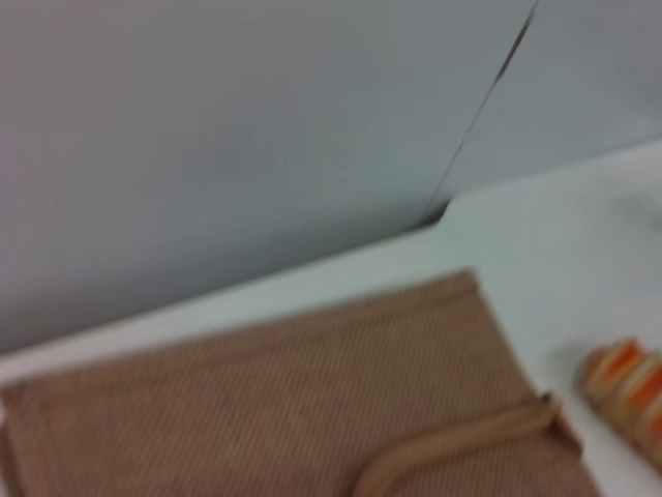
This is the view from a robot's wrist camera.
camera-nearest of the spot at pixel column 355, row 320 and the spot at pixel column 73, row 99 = the spot at pixel column 73, row 99
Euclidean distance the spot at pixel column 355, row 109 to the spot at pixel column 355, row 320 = 5 inches
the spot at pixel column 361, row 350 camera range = 14 inches
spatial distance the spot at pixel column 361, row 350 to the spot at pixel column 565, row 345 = 6 inches
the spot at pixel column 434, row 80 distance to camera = 15 inches
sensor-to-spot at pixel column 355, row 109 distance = 14 inches
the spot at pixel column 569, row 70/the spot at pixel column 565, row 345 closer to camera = the spot at pixel column 565, row 345
